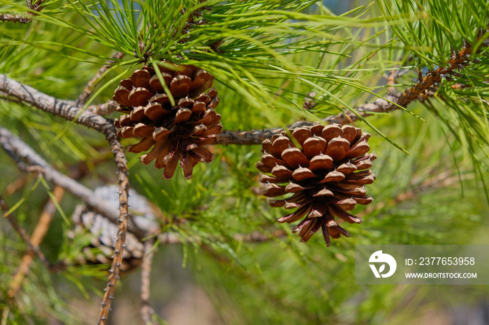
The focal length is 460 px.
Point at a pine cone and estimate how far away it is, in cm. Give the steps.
Location: (318, 176)
Endpoints: (307, 240), (326, 126)
Size in pixels = sqrt((326 - 307)**2 + (240 - 126)**2) = 116 px
Physical size ~ 6.3 cm
Depth = focal length * physical size / size in pixels = 460 * 6.3 / 116 = 25.0 cm
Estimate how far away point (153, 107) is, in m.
0.223
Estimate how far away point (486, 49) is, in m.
0.236
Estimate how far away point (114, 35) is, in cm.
22.7
